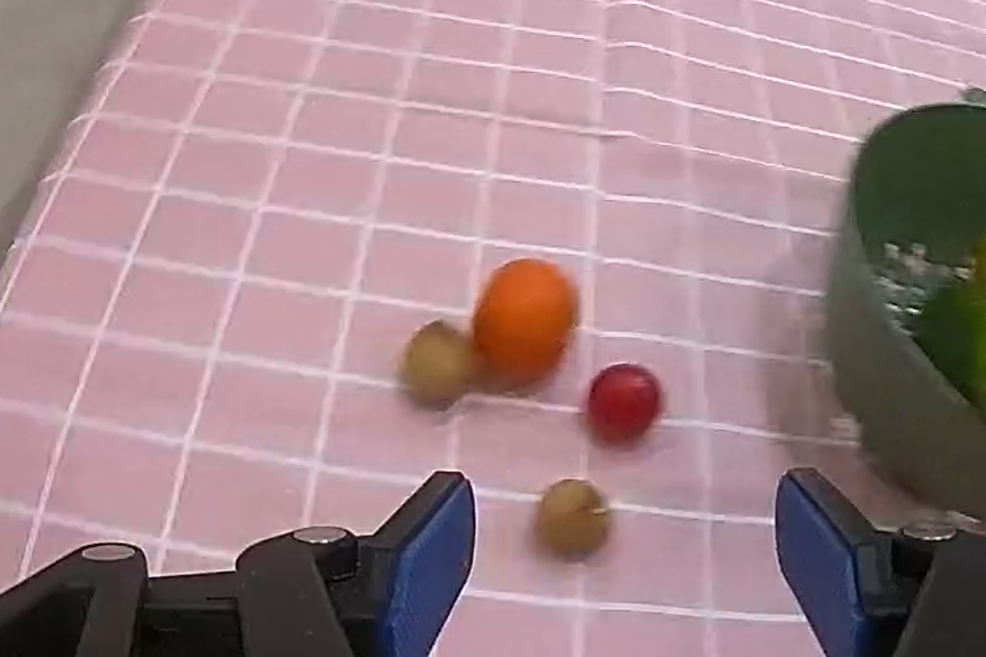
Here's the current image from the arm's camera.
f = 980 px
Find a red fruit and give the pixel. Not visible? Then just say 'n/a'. x=624, y=402
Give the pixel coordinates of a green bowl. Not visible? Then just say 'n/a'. x=896, y=226
